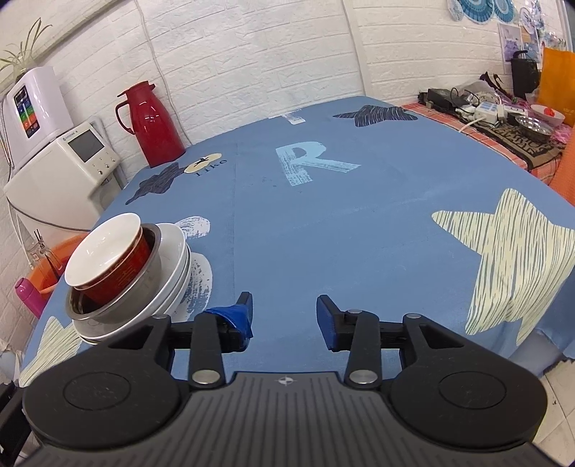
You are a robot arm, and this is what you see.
- pixel [488, 177] depth estimate: 30 cm
- true distance pixel [258, 207] to pixel [438, 193]: 26 cm
- sensor-to-pixel [122, 224] distance: 28 cm
